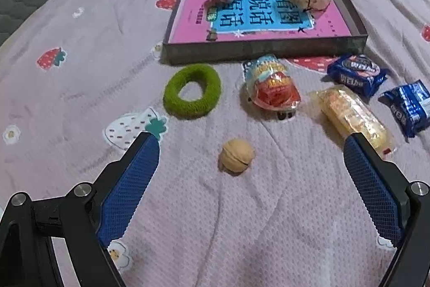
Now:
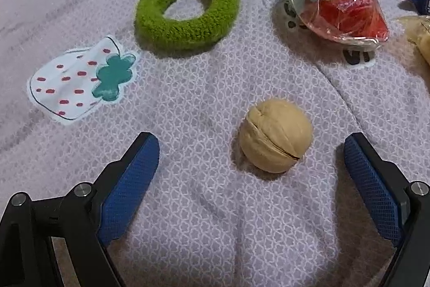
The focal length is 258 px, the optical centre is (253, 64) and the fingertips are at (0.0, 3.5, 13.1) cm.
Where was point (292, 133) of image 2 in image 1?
[242, 152]
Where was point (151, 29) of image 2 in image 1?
[175, 105]
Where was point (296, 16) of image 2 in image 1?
[250, 96]
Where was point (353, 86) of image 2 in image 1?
[279, 131]
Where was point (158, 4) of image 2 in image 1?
[176, 89]
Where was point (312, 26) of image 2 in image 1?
[256, 103]
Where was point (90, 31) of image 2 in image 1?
[136, 103]
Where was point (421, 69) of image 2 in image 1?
[322, 119]
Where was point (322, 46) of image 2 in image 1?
[264, 111]
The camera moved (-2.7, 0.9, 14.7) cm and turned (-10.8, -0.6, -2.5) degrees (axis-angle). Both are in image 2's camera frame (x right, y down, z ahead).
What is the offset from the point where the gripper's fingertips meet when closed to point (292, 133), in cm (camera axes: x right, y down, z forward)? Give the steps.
Same point in image 1: (242, 152)
Lens distortion: small
Without the rotation = (242, 152) rotated by (10.8, 0.6, 2.5) degrees = (243, 100)
Parallax in x = 243 − 292 = -49 px
Pixels from centre = 243 − 253 = -10 px
Depth = (focal length × move right − pixels from centre × move ahead) ÷ parallax = (258 × (-2.7) − (-10) × 14.7) ÷ (-49) = (-696.6 − (-147)) ÷ (-49) = -549.6 ÷ (-49) = 11.2 cm
Right of the camera = (x − centre x) × depth ÷ focal length = (292 − 253) × 11.2 ÷ 258 = 1.7 cm
Down from the camera = (y − centre y) × depth ÷ focal length = (133 − 64) × 11.2 ÷ 258 = 3.0 cm
Offset = (right, down, depth) − fingertips = (1.7, 3.0, 11.2) − (0.0, 3.5, 13.1) = (1.7, -0.5, -1.9) cm
Would the fingertips close on that exact spot? yes
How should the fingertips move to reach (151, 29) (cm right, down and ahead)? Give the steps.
Same point in image 1: (175, 105)
Lens distortion: small
Without the rotation = (175, 105) rotated by (10.8, 0.6, 2.5) degrees = (178, 53)
Parallax in x = 178 − 151 = 27 px
Pixels from centre = 178 − 253 = -75 px
Depth = (focal length × move right − pixels from centre × move ahead) ÷ parallax = (258 × (-2.7) − (-75) × 14.7) ÷ 27 = (-696.6 − (-1102.5)) ÷ 27 = 405.9 ÷ 27 = 15.0 cm
Right of the camera ≈ -6.3 cm
Down from the camera ≈ -2.2 cm
Offset = (right, down, depth) − fingertips = (-6.3, -2.2, 15.0) − (0.0, 3.5, 13.1) = (-6.3, -5.7, 1.9) cm
Would the fingertips close on that exact spot? no
